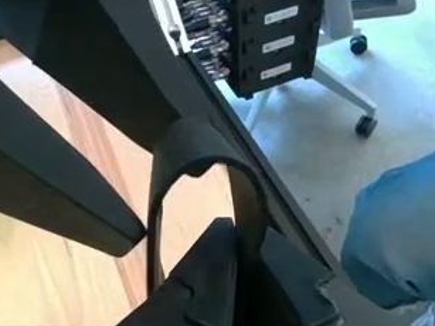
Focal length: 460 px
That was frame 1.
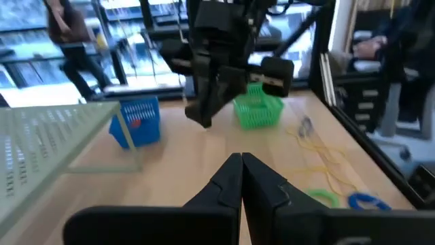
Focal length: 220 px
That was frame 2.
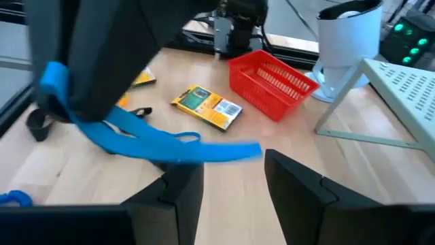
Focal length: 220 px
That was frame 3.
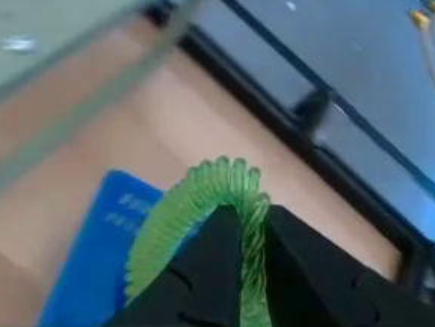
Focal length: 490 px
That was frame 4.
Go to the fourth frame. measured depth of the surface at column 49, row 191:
331 millimetres.
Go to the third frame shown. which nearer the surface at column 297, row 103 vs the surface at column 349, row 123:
The surface at column 297, row 103.
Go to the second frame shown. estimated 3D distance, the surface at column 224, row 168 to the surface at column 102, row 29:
2224 millimetres.
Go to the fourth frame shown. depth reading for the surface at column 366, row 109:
2055 millimetres.
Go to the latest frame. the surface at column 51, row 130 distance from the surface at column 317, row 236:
295 millimetres.
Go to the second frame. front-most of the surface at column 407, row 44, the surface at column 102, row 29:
The surface at column 407, row 44.
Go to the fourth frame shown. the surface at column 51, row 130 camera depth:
348 millimetres.
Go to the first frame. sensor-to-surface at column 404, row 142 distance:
1392 millimetres.
